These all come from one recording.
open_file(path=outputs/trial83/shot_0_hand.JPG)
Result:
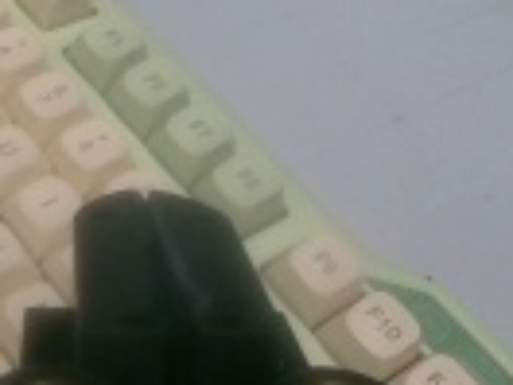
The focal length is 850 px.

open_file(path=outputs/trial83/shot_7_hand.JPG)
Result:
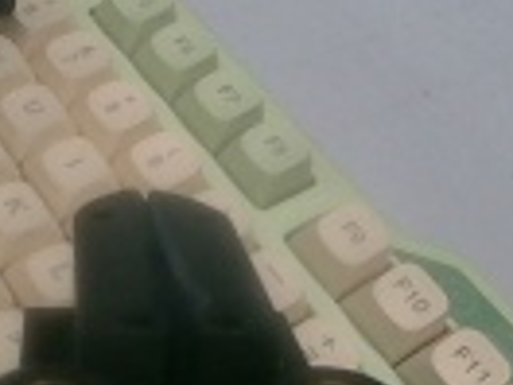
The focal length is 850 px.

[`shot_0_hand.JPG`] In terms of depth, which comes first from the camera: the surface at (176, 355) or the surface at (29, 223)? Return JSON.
{"estimate": "surface at (176, 355)"}
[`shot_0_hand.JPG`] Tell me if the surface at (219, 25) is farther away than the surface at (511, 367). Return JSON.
{"estimate": true}
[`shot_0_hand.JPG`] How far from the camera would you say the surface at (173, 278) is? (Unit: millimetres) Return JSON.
{"estimate_mm": 92}
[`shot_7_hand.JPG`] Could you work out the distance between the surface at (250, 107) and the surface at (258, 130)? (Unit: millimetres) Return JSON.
{"estimate_mm": 7}
